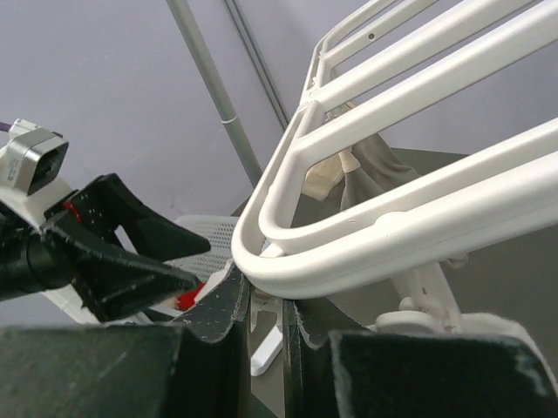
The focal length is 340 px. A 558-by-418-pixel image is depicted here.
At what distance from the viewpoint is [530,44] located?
12.7 cm

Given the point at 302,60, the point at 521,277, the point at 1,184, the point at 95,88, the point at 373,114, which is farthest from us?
the point at 302,60

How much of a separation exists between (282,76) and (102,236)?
0.875 metres

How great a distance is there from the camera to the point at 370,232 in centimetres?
8.4

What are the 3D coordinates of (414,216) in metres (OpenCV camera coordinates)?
(0.032, 0.001, 0.079)

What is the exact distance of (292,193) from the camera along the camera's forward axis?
13.4 centimetres

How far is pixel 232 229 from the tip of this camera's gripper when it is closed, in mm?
694

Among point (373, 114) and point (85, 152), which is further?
point (85, 152)

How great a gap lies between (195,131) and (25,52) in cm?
41.3

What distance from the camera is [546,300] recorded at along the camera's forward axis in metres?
0.511

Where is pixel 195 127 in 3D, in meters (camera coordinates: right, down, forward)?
(-0.238, -0.242, 0.976)

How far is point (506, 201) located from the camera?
0.071 metres

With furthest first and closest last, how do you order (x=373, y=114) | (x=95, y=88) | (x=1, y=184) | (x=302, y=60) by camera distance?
(x=302, y=60)
(x=95, y=88)
(x=1, y=184)
(x=373, y=114)

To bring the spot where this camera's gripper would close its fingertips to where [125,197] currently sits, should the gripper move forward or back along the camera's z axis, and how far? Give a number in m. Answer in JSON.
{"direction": "forward", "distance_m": 0.175}

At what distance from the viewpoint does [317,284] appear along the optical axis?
0.090 metres

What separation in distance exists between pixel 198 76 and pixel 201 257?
1.638ft

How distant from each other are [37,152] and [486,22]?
0.996 ft

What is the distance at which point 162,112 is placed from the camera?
2.957ft

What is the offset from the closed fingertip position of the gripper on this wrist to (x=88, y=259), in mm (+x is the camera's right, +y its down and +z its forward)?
(-140, 16, 106)

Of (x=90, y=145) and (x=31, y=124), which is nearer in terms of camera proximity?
(x=31, y=124)

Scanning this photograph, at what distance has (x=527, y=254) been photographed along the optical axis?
1.872ft

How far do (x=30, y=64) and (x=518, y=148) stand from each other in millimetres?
879

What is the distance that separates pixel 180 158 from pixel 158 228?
0.678 meters

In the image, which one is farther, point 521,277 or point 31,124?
point 521,277

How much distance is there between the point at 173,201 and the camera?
98.1 centimetres

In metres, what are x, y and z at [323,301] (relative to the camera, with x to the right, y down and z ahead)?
(0.012, 0.024, 0.092)

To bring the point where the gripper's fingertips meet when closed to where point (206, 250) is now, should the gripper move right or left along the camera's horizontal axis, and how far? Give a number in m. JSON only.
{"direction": "left", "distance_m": 0.069}
